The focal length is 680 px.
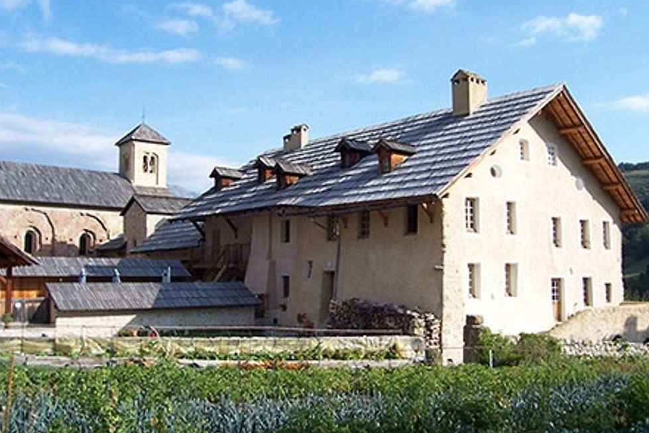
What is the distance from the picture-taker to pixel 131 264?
33.5 m

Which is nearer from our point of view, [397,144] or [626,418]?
[626,418]

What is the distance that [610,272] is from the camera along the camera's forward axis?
28.1 m

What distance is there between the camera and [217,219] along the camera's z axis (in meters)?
33.9

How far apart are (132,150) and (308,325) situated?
38852 mm

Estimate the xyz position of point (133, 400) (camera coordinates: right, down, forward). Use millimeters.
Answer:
(-2518, 2431, 8938)

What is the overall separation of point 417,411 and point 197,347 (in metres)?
10.7

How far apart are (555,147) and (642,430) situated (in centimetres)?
1911

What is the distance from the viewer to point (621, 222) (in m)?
29.6

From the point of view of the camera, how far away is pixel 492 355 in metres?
19.3

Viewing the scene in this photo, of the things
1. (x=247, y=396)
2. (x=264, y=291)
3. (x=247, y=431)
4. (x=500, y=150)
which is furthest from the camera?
(x=264, y=291)

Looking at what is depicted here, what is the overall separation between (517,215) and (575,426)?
52.2 ft

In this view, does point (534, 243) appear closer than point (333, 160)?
Yes

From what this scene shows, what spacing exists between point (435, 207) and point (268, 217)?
986 cm

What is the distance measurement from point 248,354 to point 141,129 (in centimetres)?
4778

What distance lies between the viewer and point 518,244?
24.6 metres

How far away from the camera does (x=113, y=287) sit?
26883 mm

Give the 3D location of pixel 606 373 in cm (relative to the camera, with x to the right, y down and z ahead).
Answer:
(566, 315, 1355)

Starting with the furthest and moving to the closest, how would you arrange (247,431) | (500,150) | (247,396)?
(500,150) → (247,396) → (247,431)

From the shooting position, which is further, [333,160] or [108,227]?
[108,227]

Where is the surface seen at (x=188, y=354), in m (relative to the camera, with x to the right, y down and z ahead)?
(-3.71, 3.76, 18.48)

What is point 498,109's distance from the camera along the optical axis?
82.3 ft

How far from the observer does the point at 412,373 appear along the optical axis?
12.8m
